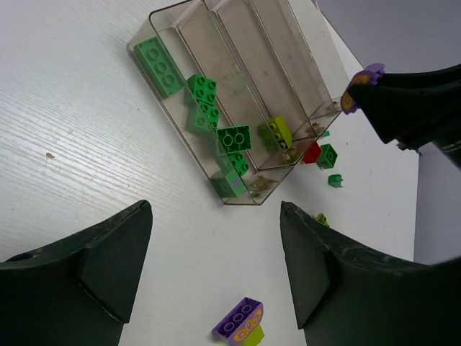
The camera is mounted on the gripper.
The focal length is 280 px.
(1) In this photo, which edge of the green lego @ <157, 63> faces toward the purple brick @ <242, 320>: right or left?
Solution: right
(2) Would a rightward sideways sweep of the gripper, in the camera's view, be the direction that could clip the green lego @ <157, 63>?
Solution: no
